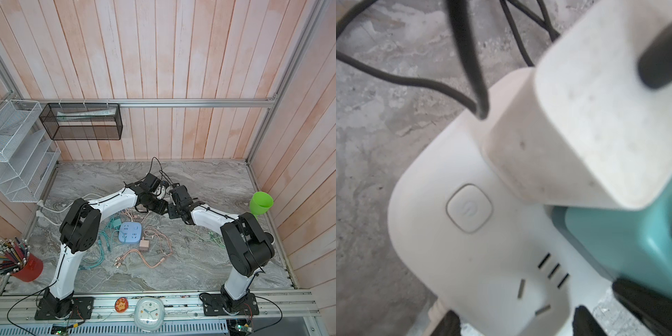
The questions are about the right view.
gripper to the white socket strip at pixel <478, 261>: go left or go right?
left
